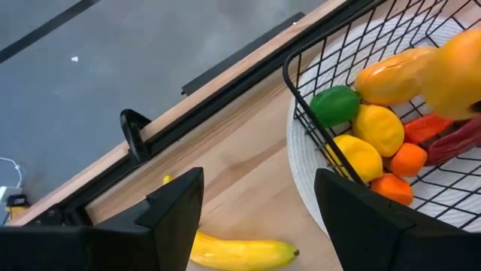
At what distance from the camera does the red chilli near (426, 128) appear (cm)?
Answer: 29.9 cm
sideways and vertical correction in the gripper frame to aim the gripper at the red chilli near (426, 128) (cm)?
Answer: Right: 21.8 cm; down: 3.6 cm
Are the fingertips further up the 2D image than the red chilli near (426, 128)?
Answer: No
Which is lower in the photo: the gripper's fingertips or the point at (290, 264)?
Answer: The point at (290, 264)
